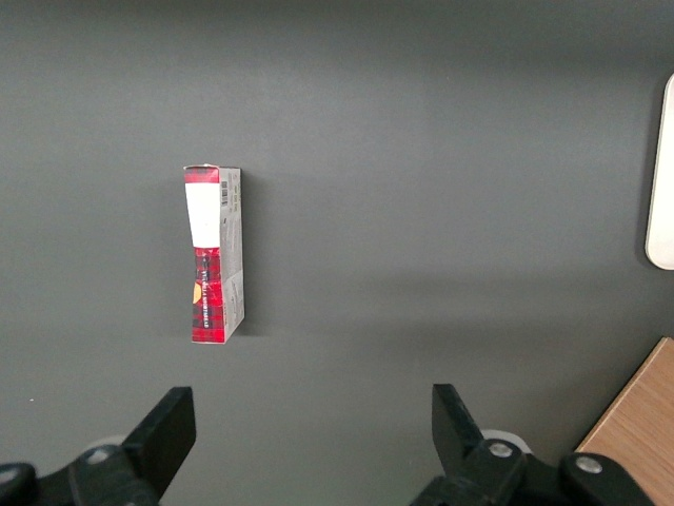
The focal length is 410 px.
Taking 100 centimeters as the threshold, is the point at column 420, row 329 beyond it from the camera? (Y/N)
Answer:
N
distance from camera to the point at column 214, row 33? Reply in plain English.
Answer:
Estimated at 49.6 centimeters.
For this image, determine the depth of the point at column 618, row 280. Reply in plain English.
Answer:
It's roughly 55.7 centimeters from the lens.
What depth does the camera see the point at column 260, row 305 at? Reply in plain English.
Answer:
56.4 centimeters or so.
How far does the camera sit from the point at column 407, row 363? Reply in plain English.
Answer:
Roughly 58.2 centimeters.
